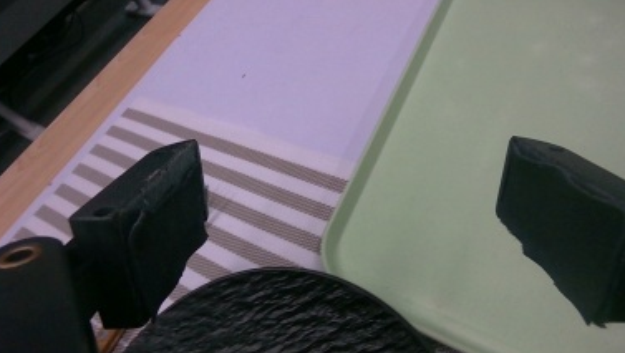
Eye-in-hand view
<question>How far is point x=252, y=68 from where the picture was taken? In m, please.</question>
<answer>0.346</answer>
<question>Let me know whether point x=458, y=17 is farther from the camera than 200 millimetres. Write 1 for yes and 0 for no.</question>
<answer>1</answer>
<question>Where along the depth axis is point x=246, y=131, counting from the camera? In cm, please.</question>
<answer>30.7</answer>
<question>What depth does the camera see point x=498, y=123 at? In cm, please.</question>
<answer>24.8</answer>
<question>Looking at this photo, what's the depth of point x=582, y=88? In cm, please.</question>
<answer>24.6</answer>
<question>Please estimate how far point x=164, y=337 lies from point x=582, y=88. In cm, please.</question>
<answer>32.0</answer>
